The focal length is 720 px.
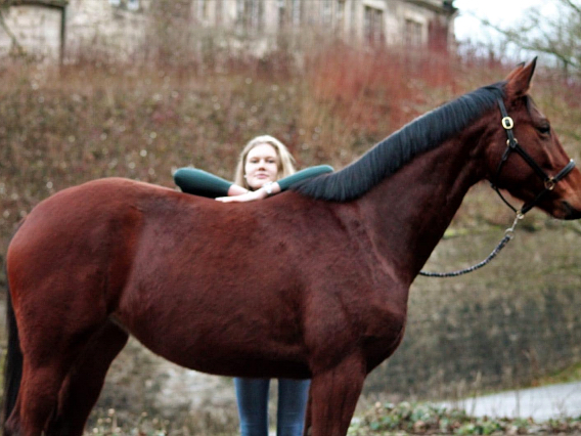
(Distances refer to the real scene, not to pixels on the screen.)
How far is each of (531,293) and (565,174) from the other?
13801 millimetres

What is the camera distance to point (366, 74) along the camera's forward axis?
857 inches

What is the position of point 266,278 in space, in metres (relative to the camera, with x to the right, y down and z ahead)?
(-0.12, 0.29, 3.50)

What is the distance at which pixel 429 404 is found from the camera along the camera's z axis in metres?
8.43

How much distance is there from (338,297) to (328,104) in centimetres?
1722

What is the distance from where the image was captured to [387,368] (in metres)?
14.1

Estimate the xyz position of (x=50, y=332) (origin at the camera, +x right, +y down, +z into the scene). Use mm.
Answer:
(-1176, 559, 3532)

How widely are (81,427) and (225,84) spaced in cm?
1728

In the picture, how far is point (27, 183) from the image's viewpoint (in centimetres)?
1643

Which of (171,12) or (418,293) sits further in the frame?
(171,12)

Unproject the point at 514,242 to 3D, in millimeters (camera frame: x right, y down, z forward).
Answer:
(4787, 515, 15547)

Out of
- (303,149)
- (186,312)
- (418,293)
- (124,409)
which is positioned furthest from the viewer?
(303,149)

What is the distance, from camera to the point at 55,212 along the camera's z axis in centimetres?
370

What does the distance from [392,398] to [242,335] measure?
10.3 metres

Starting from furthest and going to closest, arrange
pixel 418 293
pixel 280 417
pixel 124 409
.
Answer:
1. pixel 418 293
2. pixel 124 409
3. pixel 280 417

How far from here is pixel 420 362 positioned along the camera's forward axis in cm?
1482

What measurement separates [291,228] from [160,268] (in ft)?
2.23

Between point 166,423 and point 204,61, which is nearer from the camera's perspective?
point 166,423

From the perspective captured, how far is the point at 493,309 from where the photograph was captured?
16.1m

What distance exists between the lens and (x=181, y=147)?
17.8 metres

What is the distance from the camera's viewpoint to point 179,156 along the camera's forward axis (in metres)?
17.5

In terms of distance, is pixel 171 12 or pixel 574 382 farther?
pixel 171 12

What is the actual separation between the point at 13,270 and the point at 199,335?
102 centimetres
